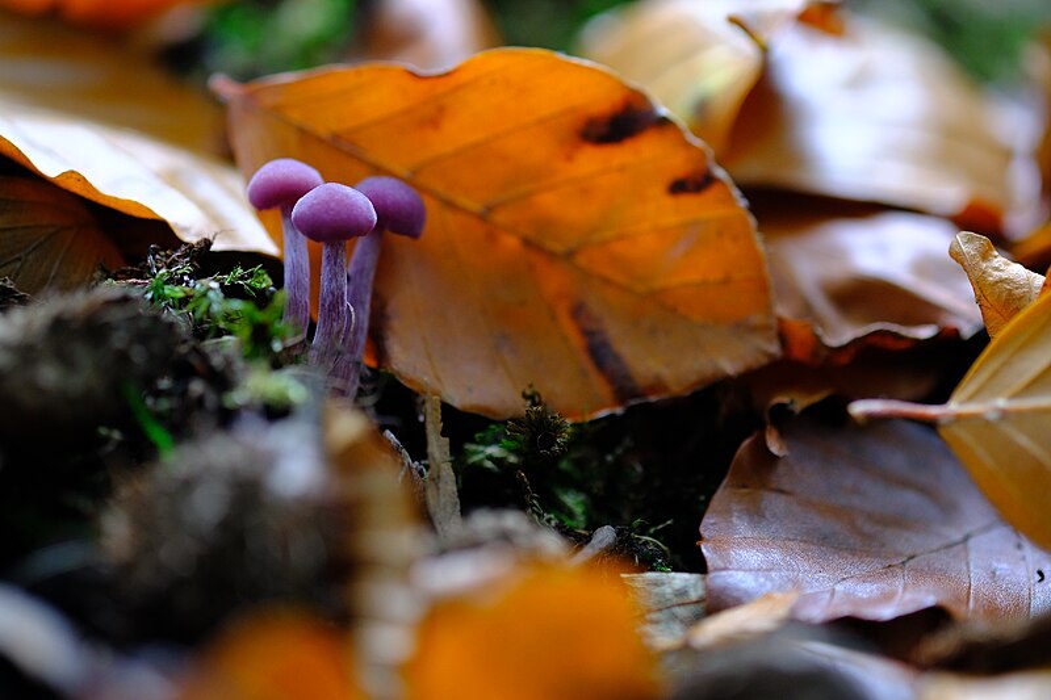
Q: Quick question, how long is the cluster of purple mushrooms?
A: Approximately 2.4 centimeters.
Q: Report the longest visible dimension of the amethyst deceiver mushroom located at <365, 255>.
A: Probably 2.5 centimeters.
Q: Hey, how wide's the amethyst deceiver mushroom located at <365, 255>?
A: My estimate is 0.7 centimeters.
Q: How long is the large orange leaf located at <532, 227>?
A: Around 7.3 centimeters long.
Q: depth from camera for the mushroom stem located at <360, 305>
A: Its depth is about 15.6 centimeters.
Q: Looking at this picture, how long is the mushroom stem located at <360, 305>?
A: Roughly 1.9 centimeters at its longest.
Q: depth from camera for the cluster of purple mushrooms
A: About 14.4 centimeters from the camera.
